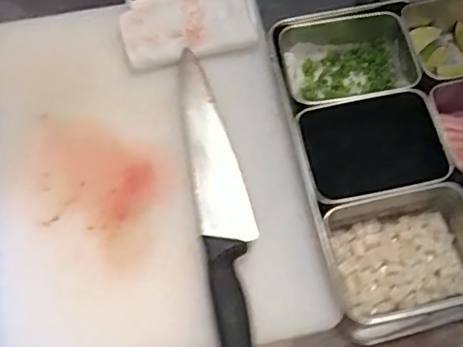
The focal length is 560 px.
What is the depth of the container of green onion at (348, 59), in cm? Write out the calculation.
Edges: (282, 68), (411, 47)
Physical span ≈ 14.3 cm
Span in the image = √((411 − 282)² + (68 − 47)²) = 131 px
Depth = focal length × physical span / span in the image = 560 × 14.3 / 131 = 61.1 cm
